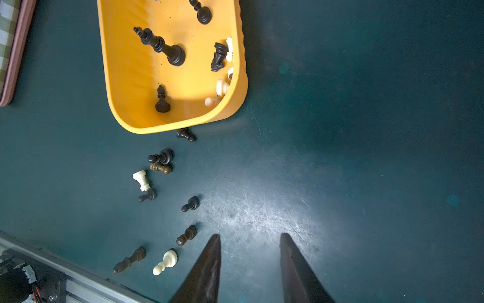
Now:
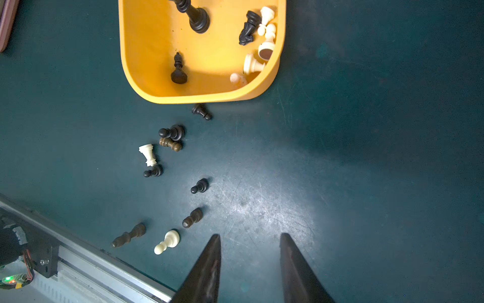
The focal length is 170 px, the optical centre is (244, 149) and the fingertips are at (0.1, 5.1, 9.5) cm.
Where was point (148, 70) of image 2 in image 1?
[133, 105]
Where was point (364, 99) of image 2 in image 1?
[326, 105]
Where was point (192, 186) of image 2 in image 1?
[183, 205]
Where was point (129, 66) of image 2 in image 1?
[114, 105]
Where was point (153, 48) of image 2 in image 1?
[136, 85]
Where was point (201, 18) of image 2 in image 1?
[177, 53]
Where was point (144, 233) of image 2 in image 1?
[144, 256]
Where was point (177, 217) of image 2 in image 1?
[173, 237]
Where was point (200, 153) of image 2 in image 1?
[189, 173]
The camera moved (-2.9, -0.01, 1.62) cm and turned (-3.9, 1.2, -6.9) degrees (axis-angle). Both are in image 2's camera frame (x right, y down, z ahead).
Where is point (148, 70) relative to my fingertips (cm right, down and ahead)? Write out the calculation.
In image 1: (133, 105)
Lens distortion: small
Corrected for the turn = (133, 105) rotated by (3.9, -1.2, 6.9) degrees = (132, 78)
Parallax in x = 132 - 148 = -16 px
Pixels from centre = 132 - 244 = -112 px
Depth = (focal length × move right - pixels from centre × move ahead) / parallax = (170 × (-2.9) - (-112) × 1.62) / (-16) = (-493 - (-181.44)) / (-16) = -311.56 / (-16) = 19.5 cm
Right of the camera ≈ -11.1 cm
Down from the camera ≈ -8.4 cm
Offset = (right, down, depth) - fingertips = (-11.1, -8.4, 19.5) - (0.1, 5.1, 9.5) = (-11.2, -13.5, 10.0) cm
If I closed now, would that point be between the fingertips? no
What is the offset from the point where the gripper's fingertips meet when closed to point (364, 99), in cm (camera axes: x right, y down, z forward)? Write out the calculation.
In image 1: (326, 105)
Lens distortion: small
Corrected for the turn = (326, 105) rotated by (3.9, -1.2, 6.9) degrees = (329, 103)
Parallax in x = 329 - 364 = -35 px
Pixels from centre = 329 - 244 = 85 px
Depth = (focal length × move right - pixels from centre × move ahead) / parallax = (170 × (-2.9) - 85 × 1.62) / (-35) = (-493 - 137.7) / (-35) = -630.7 / (-35) = 18.0 cm
Right of the camera ≈ 12.7 cm
Down from the camera ≈ -4.9 cm
Offset = (right, down, depth) - fingertips = (12.7, -4.9, 18.0) - (0.1, 5.1, 9.5) = (12.6, -10.0, 8.5) cm
If I closed now, would that point be between the fingertips? no
